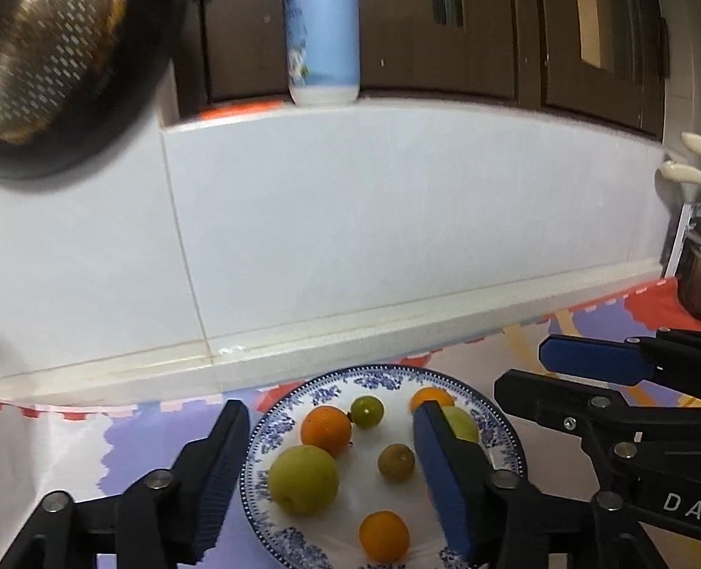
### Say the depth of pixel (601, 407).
Roughly 9.6 cm.

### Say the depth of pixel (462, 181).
Roughly 32.4 cm.

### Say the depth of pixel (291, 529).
Roughly 20.6 cm.

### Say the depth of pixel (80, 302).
Roughly 26.2 cm.

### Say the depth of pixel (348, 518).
Roughly 21.9 cm.

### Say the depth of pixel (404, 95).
Roughly 33.3 cm.

